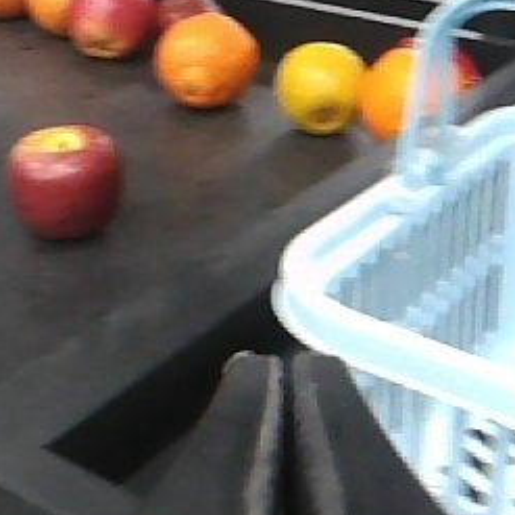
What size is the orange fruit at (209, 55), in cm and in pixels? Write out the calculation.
Physical span ≈ 9.4 cm
Endpoints: (171, 94), (240, 25)
Apparent span = √((240 − 171)² + (94 − 25)²) = 98 px
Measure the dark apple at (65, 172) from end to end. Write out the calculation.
Physical span ≈ 8.0 cm
Endpoints: (65, 126), (65, 238)
Apparent span = 238 − 126 = 112 px
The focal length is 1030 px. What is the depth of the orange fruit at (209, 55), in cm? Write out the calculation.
Distance = focal length × physical span ÷ apparent span = 1030 × 9.4 ÷ 98 = 98.8 cm
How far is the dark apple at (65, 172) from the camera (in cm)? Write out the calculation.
Distance = focal length × physical span ÷ apparent span = 1030 × 8.0 ÷ 112 = 73.6 cm
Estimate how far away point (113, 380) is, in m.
0.471
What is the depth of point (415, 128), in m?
0.472
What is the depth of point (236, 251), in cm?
58.9
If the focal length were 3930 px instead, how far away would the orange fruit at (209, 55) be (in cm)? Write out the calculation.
Distance = focal length × physical span ÷ apparent span = 3930 × 9.4 ÷ 98 = 377.0 cm
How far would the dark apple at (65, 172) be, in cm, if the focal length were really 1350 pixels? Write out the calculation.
Distance = focal length × physical span ÷ apparent span = 1350 × 8.0 ÷ 112 = 96.4 cm
